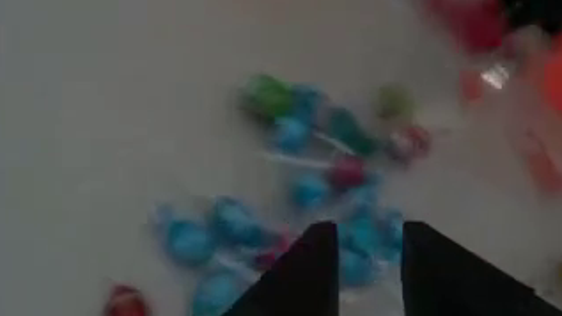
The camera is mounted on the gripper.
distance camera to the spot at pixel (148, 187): 13 inches
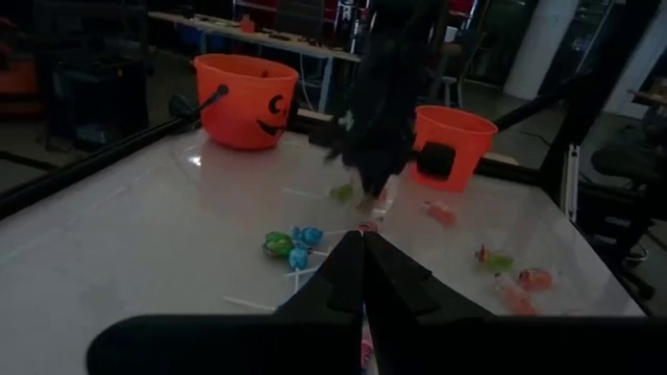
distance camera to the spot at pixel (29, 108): 88 inches
